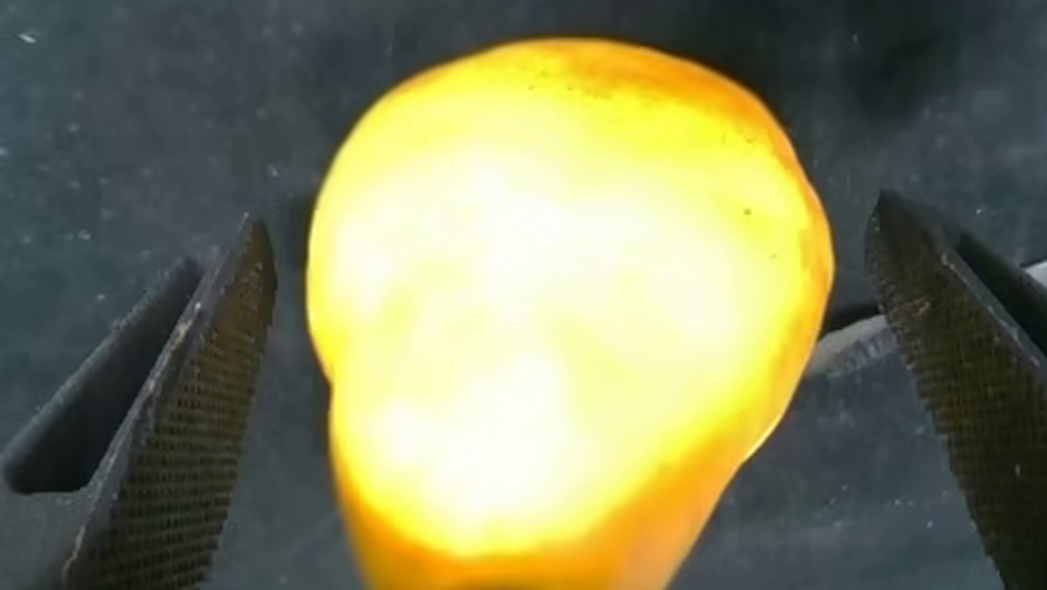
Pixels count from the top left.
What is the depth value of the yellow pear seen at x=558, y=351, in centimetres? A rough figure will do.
Roughly 7 cm.
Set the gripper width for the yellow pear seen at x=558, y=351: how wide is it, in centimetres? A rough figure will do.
Around 6 cm across.
